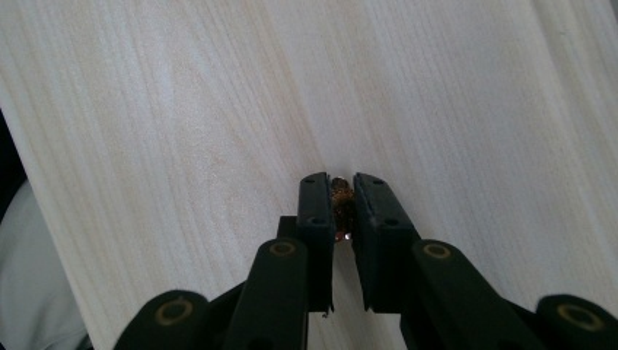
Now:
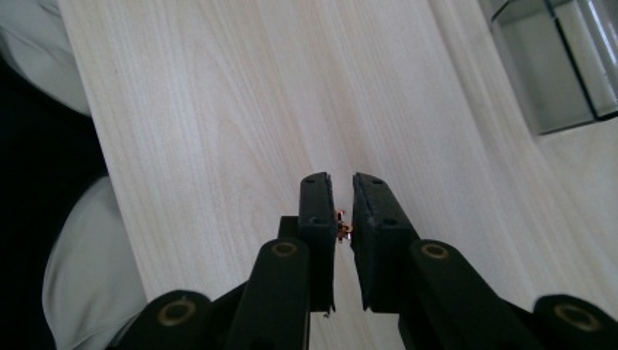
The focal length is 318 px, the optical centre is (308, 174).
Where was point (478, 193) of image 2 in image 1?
[553, 164]
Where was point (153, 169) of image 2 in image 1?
[82, 142]
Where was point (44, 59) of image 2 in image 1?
out of view
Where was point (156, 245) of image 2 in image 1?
[95, 250]
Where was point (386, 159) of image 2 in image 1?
[420, 118]
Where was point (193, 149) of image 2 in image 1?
[137, 111]
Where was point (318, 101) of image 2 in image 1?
[318, 33]
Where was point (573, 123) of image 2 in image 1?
out of view
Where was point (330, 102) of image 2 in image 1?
[336, 35]
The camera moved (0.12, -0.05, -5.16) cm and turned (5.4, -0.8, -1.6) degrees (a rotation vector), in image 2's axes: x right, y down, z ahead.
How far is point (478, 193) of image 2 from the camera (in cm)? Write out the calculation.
Same point in image 1: (553, 164)
Lens distortion: small
With the camera's turn undone = (553, 164) rotated by (-5.4, 0.8, 1.6) degrees = (561, 201)
Parallax in x = 561 - 478 = 83 px
Pixels from centre = 561 - 308 = 253 px
Depth = (focal length * move right - pixels from centre * move ahead) / parallax = (318 * 0.12 - 253 * (-5.16)) / 83 = (38.16 - (-1305.48)) / 83 = 1343.64 / 83 = 16.2 cm
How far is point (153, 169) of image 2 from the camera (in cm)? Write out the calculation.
Same point in image 1: (82, 142)
Lens distortion: small
With the camera's turn undone = (82, 142) rotated by (-5.4, 0.8, 1.6) degrees = (90, 166)
Parallax in x = 90 - 153 = -63 px
Pixels from centre = 90 - 308 = -218 px
Depth = (focal length * move right - pixels from centre * move ahead) / parallax = (318 * 0.12 - (-218) * (-5.16)) / (-63) = (38.16 - 1124.88) / (-63) = -1086.72 / (-63) = 17.2 cm
